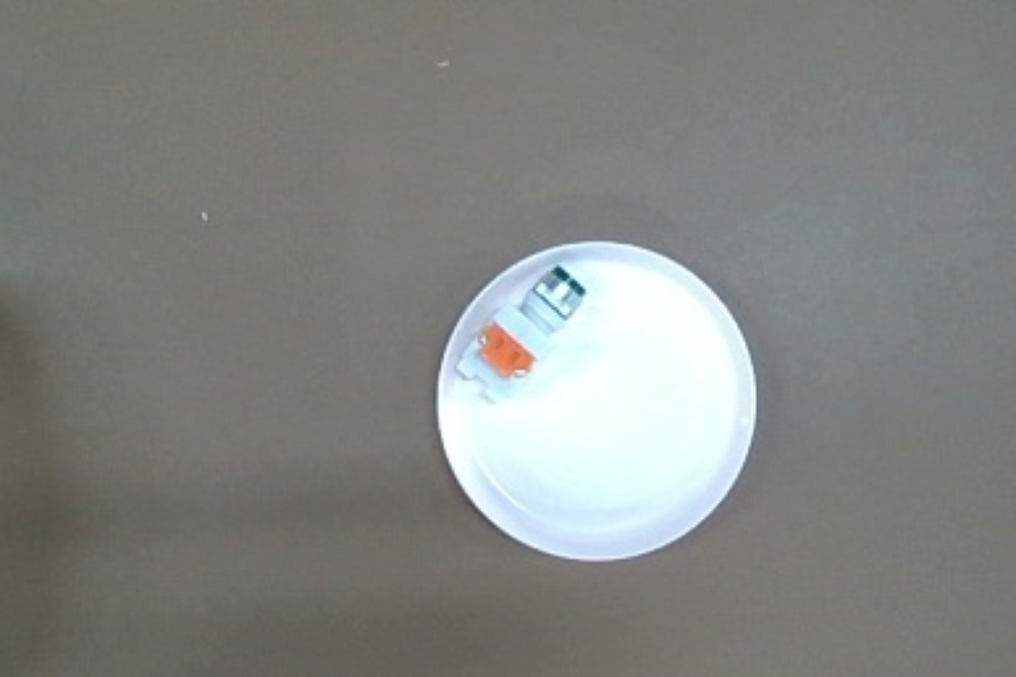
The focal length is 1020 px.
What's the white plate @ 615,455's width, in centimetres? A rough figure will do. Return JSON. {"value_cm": 18}
